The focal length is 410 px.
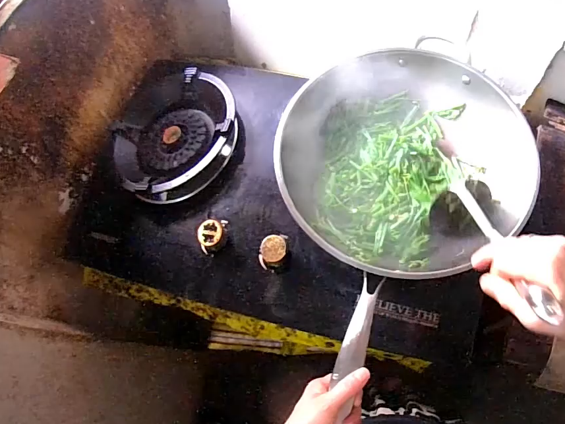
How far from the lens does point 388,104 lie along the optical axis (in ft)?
1.982

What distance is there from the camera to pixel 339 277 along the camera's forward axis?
1.958 ft

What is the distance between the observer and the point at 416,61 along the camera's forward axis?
1.866 feet

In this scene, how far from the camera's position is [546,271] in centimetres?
26.6

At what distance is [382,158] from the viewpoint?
1.882 feet

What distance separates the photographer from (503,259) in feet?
1.011

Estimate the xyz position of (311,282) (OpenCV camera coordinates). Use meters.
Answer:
(0.044, 0.106, 0.611)

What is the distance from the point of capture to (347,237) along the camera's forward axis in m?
0.530

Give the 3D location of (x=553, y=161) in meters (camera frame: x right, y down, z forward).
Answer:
(0.447, -0.105, 0.574)

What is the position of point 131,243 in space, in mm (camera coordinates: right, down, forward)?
(-281, 43, 704)

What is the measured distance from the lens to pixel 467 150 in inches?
22.30

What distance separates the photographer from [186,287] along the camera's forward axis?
0.692 m
